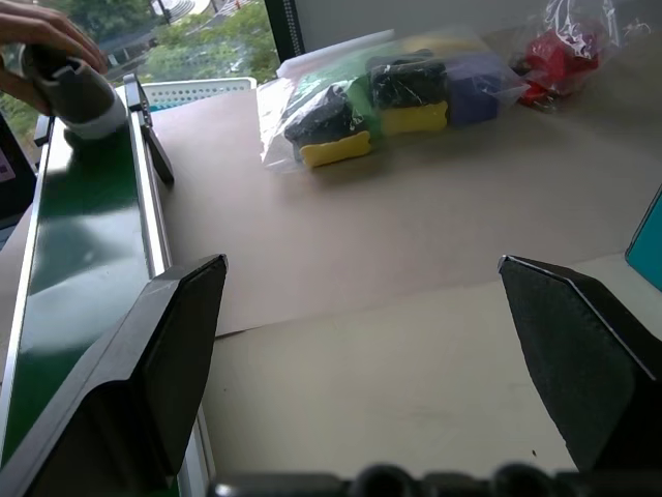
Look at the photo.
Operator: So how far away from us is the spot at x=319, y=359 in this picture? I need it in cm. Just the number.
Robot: 26.6
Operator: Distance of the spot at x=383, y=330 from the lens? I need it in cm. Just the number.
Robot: 27.3
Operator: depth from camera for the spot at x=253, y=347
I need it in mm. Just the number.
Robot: 281
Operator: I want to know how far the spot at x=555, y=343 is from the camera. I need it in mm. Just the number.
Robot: 80
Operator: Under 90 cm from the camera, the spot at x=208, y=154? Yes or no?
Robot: Yes.
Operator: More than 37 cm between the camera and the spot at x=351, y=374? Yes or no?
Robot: No.
